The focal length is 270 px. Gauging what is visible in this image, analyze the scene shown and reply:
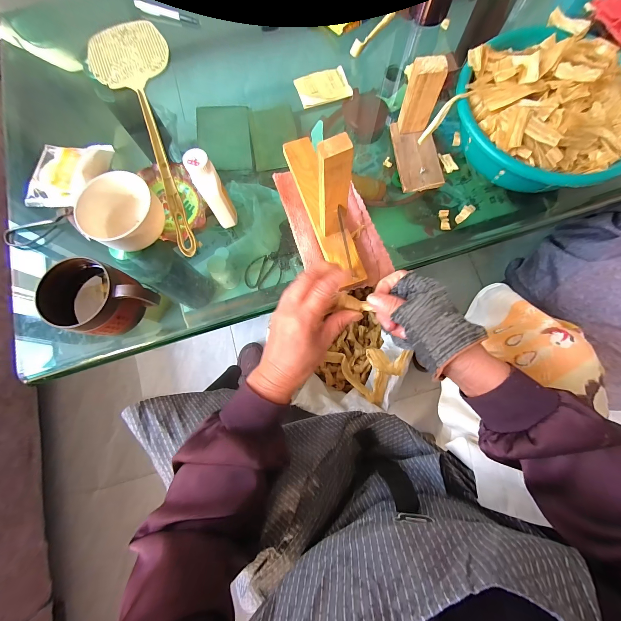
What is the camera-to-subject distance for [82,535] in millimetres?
719

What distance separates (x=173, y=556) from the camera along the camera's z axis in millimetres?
227

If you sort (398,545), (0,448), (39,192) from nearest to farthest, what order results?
(398,545), (39,192), (0,448)

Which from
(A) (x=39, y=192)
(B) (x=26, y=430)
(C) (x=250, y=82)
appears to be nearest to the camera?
(A) (x=39, y=192)

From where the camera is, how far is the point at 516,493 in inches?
12.59

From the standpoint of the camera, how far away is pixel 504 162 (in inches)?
14.29

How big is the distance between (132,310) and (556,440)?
48.4 cm

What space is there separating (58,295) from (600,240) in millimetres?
931

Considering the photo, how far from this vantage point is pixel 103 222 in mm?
420

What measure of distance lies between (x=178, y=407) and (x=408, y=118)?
557 millimetres

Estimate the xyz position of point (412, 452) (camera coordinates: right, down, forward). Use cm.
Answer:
(15.3, 21.4, 39.9)

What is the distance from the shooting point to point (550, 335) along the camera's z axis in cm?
35.0

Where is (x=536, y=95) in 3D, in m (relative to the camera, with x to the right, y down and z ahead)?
(0.311, -0.297, 0.367)

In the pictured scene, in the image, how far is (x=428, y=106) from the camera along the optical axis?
408 mm

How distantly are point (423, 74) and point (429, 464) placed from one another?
527mm

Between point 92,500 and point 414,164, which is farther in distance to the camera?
point 92,500

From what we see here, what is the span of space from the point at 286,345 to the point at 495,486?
32.1 cm

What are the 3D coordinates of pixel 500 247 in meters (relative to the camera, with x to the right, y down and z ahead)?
(0.649, -0.216, 0.908)

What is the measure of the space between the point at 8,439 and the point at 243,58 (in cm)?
139.0

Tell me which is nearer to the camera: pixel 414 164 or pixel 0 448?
pixel 414 164

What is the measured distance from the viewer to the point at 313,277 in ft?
0.898

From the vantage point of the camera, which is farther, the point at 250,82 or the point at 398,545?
the point at 250,82

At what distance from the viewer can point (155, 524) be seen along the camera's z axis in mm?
252
